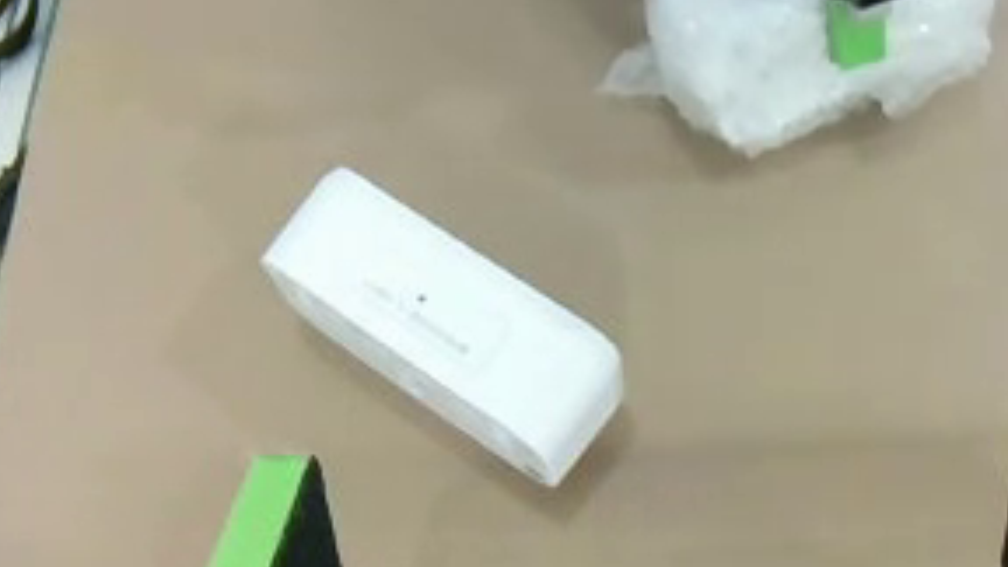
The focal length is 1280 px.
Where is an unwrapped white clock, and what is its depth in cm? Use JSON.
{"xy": [446, 320], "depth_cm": 43.9}
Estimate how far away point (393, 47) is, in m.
0.587
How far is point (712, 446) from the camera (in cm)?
48.9
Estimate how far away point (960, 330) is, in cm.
51.7
